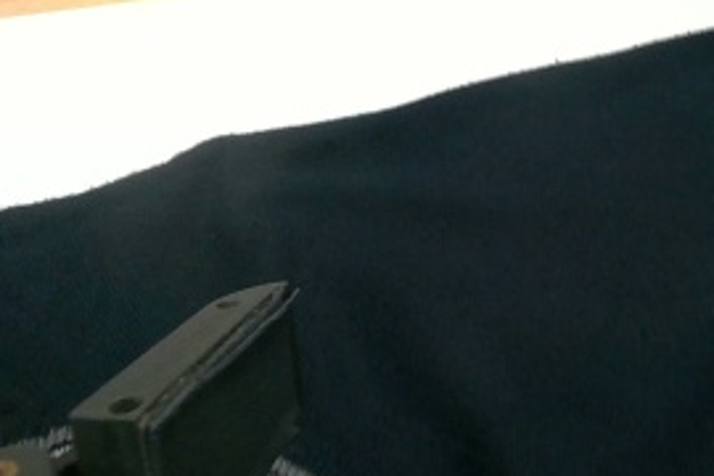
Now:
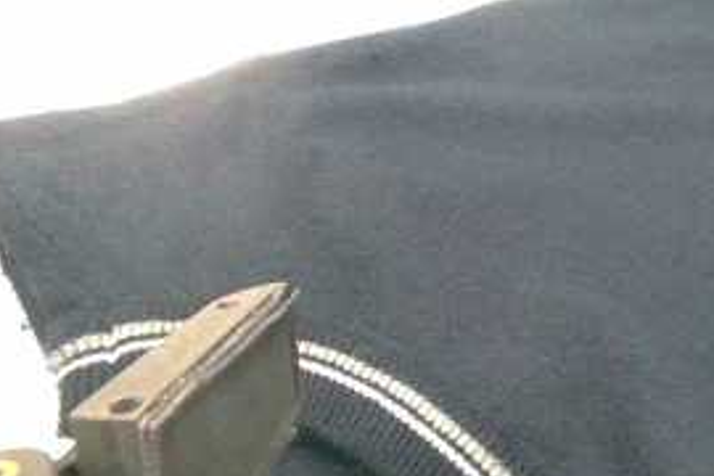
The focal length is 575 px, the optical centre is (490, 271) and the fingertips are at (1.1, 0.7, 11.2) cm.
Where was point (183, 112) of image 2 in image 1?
[140, 200]
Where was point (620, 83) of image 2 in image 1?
[581, 168]
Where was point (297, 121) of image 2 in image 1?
[248, 206]
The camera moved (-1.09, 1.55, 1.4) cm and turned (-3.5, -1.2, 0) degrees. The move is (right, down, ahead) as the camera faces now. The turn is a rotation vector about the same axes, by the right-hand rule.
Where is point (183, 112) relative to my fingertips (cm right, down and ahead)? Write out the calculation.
In image 1: (140, 200)
Lens distortion: small
With the camera's turn undone = (140, 200) rotated by (3.5, 1.2, 0) degrees = (153, 165)
Parallax in y = 165 - 112 = 53 px
Pixels from centre = 165 - 271 = -106 px
Depth = (focal length * move down - pixels from centre * move ahead) / parallax = (575 * 1.55 - (-106) * 1.4) / 53 = (891.25 - (-148.4)) / 53 = 1039.65 / 53 = 19.6 cm
Right of the camera ~ -10.6 cm
Down from the camera ~ -5.5 cm
Offset = (right, down, depth) - fingertips = (-10.6, -5.5, 19.6) - (1.1, 0.7, 11.2) = (-11.7, -6.2, 8.4) cm
Would closing now pinch that exact spot? no
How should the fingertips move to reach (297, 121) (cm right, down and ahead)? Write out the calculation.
In image 1: (248, 206)
Lens distortion: small
With the camera's turn undone = (248, 206) rotated by (3.5, 1.2, 0) degrees = (260, 171)
Parallax in y = 171 - 121 = 50 px
Pixels from centre = 171 - 271 = -100 px
Depth = (focal length * move down - pixels from centre * move ahead) / parallax = (575 * 1.55 - (-100) * 1.4) / 50 = (891.25 - (-140)) / 50 = 1031.25 / 50 = 20.6 cm
Right of the camera = (x - centre x) * depth / focal length = (297 - 490) * 20.6 / 575 = -6.9 cm
Down from the camera = (y - centre y) * depth / focal length = (121 - 271) * 20.6 / 575 = -5.4 cm
Offset = (right, down, depth) - fingertips = (-6.9, -5.4, 20.6) - (1.1, 0.7, 11.2) = (-8.0, -6.1, 9.4) cm
Would closing now pinch that exact spot? no
